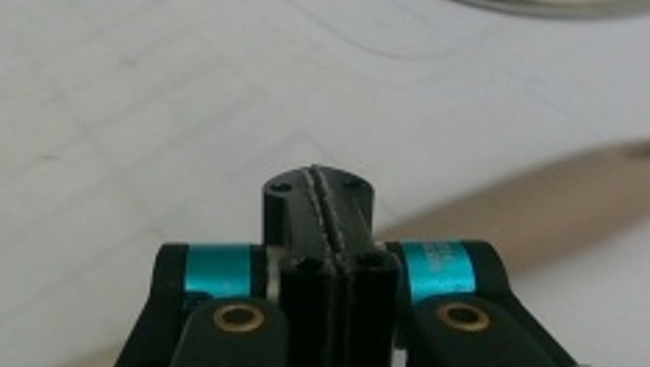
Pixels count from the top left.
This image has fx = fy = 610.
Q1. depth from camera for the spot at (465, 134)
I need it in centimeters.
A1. 16.9

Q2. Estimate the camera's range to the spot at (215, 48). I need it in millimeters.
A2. 189

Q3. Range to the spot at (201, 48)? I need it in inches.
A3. 7.4

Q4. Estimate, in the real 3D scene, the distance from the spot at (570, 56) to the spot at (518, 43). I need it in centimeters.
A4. 1.5

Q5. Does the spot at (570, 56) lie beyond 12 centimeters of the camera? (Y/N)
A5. Y

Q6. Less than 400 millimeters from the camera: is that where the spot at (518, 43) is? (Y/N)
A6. Y

